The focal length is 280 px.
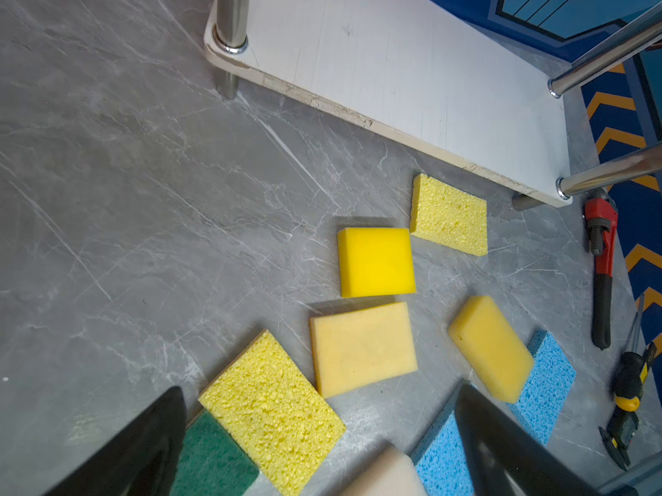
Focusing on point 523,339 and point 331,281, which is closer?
point 331,281

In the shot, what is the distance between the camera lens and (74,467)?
203 mm

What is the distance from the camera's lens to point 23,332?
0.203 m

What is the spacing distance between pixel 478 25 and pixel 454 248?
44.4cm

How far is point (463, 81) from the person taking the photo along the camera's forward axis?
358 millimetres

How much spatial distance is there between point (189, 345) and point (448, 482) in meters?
0.302

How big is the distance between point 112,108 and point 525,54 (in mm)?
699

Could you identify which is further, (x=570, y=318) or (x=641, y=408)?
(x=641, y=408)

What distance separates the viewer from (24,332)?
203mm

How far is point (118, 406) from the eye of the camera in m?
0.218

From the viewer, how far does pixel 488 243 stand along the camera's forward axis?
41.5 centimetres

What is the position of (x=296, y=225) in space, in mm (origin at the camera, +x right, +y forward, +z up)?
(-38, 304, 23)

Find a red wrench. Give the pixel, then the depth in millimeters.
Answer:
(600, 240), 497 millimeters

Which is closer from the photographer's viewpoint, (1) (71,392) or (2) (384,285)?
(1) (71,392)

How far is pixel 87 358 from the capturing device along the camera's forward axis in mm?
216

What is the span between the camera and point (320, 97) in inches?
10.57

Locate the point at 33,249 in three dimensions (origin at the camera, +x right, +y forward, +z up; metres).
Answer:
(-0.237, 0.213, -0.001)

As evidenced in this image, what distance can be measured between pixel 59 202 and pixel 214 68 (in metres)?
0.192
